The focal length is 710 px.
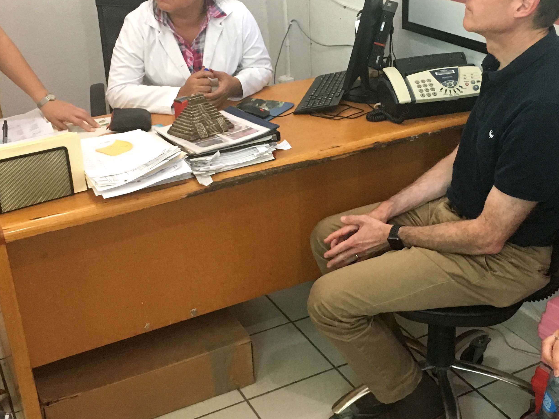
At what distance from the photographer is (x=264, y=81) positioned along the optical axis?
7.87 feet

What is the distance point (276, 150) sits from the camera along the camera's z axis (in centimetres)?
180

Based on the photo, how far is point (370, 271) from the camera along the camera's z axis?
5.51 ft

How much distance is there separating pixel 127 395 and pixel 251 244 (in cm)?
53

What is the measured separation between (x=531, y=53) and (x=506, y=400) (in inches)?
39.8

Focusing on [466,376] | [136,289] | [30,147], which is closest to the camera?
[30,147]

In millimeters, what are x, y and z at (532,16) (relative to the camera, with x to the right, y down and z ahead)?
(560, -428, 1542)

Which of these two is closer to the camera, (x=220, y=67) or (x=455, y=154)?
(x=455, y=154)

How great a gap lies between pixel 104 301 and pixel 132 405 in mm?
374

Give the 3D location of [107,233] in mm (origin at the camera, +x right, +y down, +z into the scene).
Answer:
(-401, 56, 1698)

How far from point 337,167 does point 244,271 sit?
375 mm

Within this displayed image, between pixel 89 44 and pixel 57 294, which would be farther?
pixel 89 44

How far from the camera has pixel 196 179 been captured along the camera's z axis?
5.45 feet

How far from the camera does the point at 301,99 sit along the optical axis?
2.18m

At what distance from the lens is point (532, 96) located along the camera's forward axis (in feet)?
4.88

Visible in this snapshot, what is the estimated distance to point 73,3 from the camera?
3.17m

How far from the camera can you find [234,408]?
80.7 inches

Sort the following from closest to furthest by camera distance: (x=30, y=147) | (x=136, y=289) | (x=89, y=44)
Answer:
1. (x=30, y=147)
2. (x=136, y=289)
3. (x=89, y=44)

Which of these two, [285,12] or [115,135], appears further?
[285,12]

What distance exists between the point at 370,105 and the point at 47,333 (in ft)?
3.55

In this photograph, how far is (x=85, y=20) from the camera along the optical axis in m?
3.22

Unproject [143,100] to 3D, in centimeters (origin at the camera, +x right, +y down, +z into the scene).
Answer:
(-43, -34, 226)

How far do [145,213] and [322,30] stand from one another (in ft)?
5.25
